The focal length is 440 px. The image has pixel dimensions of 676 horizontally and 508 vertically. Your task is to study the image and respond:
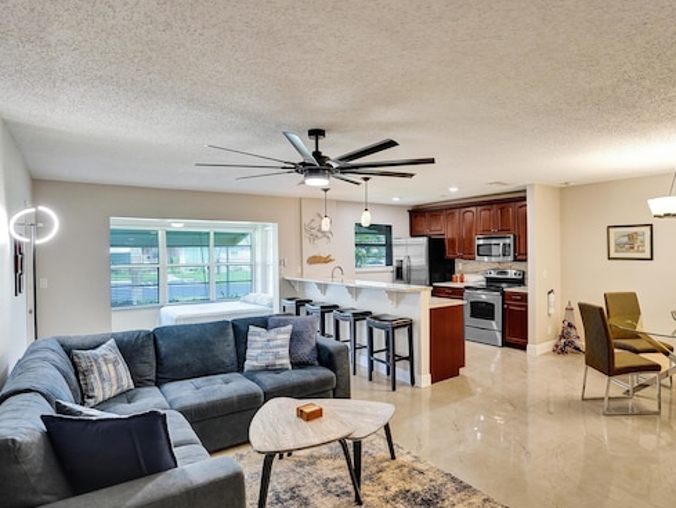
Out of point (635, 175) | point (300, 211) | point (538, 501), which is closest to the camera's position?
point (538, 501)

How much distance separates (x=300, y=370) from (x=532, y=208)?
12.6 ft

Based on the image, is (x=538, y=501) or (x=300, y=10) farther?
(x=538, y=501)

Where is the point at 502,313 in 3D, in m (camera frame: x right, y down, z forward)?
(2.43, 0.88, 6.24)

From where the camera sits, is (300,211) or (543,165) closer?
(543,165)

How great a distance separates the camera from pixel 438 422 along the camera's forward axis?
3642 millimetres

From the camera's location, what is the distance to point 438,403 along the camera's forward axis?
410 cm

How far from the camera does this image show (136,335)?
369cm

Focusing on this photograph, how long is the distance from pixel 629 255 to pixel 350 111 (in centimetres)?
443

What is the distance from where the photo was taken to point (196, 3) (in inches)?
62.5

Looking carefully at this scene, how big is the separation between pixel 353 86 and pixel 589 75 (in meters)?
1.21

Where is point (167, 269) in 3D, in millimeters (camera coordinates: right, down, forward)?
(-2733, 247, 7398)

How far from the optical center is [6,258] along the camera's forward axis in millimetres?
3288

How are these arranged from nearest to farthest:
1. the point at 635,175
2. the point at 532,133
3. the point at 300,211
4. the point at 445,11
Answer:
the point at 445,11, the point at 532,133, the point at 635,175, the point at 300,211

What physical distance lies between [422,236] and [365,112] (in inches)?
221

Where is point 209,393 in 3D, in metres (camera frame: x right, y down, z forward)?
(-0.92, 1.02, 3.29)

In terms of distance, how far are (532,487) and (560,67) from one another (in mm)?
2403

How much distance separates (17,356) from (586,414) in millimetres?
4834

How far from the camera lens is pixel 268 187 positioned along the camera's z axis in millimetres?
6109

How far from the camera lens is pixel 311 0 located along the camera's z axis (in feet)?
5.05

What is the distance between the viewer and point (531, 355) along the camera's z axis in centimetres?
573

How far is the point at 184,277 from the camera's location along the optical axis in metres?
7.58

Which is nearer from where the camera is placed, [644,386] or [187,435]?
[187,435]
